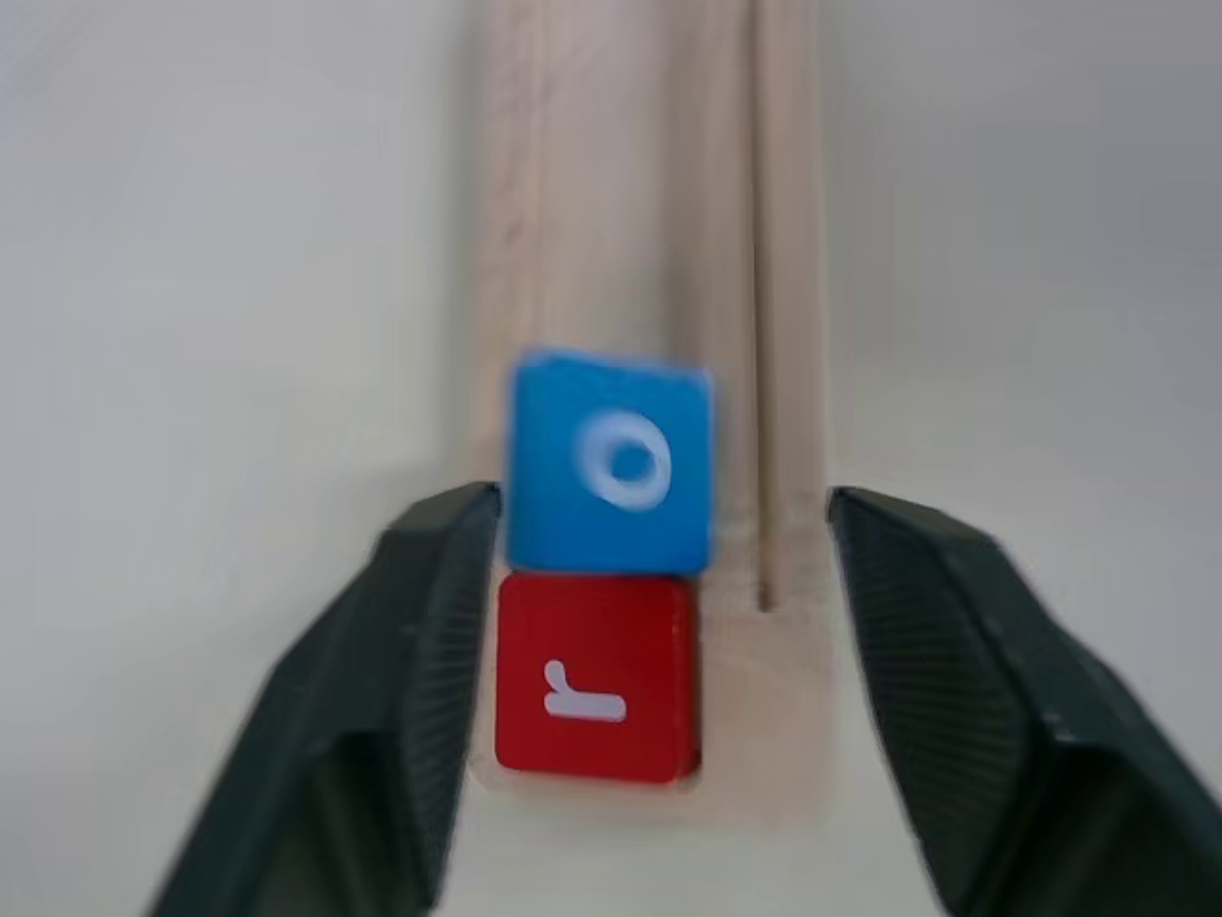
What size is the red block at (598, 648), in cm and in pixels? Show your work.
Actual size: about 2.9 cm
Opposite edges: (595, 776), (601, 578)
Apparent size = sqrt((601 - 595)^2 + (776 - 578)^2) = 198 px
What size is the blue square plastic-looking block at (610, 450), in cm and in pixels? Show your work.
Actual size: about 3.1 cm
Opposite edges: (608, 572), (613, 362)
Apparent size = sqrt((613 - 608)^2 + (572 - 362)^2) = 210 px
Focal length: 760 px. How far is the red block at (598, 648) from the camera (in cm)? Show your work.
Depth = focal length * actual size / apparent size = 760 * 2.9 / 198 = 11.1 cm
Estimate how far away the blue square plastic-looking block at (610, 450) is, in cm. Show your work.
Depth = focal length * actual size / apparent size = 760 * 3.1 / 210 = 11.2 cm
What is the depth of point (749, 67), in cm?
13.1
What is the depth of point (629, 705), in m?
0.109
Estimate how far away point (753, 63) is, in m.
0.131
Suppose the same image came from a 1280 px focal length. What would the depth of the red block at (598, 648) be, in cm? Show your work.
Depth = focal length * actual size / apparent size = 1280 * 2.9 / 198 = 18.7 cm
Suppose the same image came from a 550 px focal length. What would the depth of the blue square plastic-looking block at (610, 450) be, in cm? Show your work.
Depth = focal length * actual size / apparent size = 550 * 3.1 / 210 = 8.1 cm
